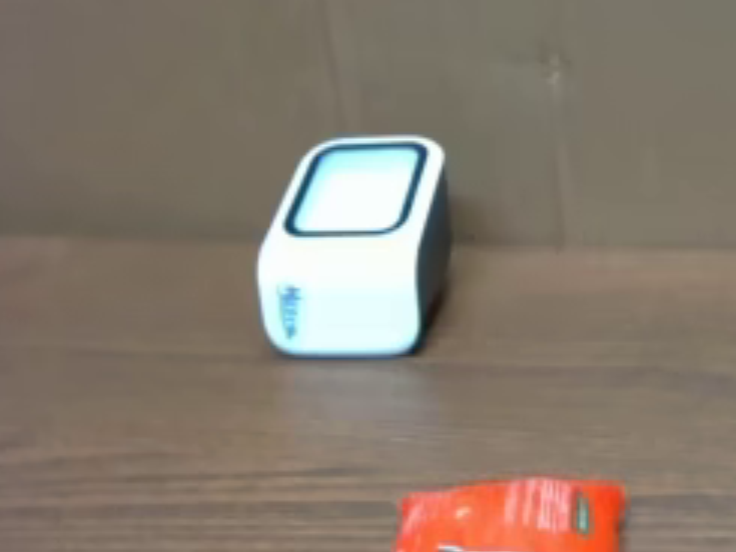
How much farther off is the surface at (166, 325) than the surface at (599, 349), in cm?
roughly 11.7 centimeters
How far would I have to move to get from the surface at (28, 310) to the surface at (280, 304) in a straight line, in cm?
roughly 22.0 centimeters
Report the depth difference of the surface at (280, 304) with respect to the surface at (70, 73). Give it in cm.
roughly -21.5 centimeters
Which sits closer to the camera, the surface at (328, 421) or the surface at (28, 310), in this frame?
the surface at (328, 421)
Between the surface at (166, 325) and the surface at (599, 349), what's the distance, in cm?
roughly 27.0 centimeters
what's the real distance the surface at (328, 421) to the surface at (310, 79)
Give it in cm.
roughly 27.7 centimeters
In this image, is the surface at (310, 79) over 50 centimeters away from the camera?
yes
